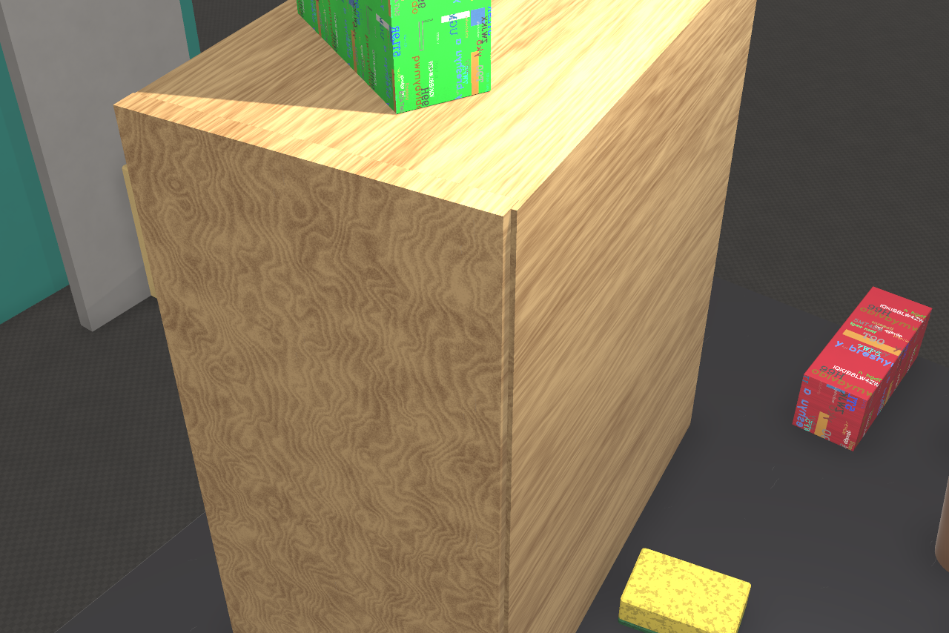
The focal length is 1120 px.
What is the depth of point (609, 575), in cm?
106.2
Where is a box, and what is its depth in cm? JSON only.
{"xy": [861, 368], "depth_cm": 118.2}
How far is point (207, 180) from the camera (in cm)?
67.7
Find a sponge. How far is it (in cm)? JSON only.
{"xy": [680, 597], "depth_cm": 99.8}
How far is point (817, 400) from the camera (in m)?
1.18
